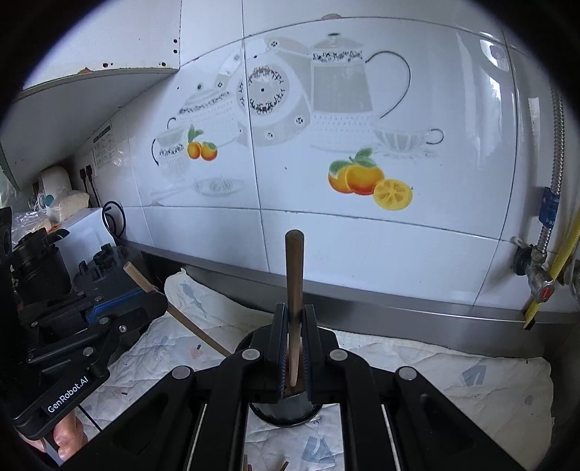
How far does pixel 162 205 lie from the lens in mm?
409

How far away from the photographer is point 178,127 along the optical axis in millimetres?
306

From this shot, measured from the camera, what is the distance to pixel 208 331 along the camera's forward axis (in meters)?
0.39

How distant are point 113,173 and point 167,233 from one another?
10.20 inches

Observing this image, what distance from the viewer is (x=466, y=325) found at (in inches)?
8.87

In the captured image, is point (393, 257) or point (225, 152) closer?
point (393, 257)

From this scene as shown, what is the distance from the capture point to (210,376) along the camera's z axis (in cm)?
6.5

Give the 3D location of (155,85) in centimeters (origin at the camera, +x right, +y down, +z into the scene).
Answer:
(-24.0, -27.6, 28.4)

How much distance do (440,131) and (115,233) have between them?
28.90 inches

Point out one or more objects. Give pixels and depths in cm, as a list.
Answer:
- white quilted cloth (456, 378): 21.5 cm

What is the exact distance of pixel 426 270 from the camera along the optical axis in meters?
0.25

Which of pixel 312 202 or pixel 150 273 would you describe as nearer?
pixel 312 202

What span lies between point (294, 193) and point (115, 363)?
0.47m

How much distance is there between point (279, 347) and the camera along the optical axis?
0.259ft

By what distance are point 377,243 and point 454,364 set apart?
0.23 m

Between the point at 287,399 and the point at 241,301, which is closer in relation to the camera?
the point at 287,399

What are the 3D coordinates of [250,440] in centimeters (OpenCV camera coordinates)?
(-5.4, 26.9, 20.0)

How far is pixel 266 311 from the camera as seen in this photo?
368 millimetres
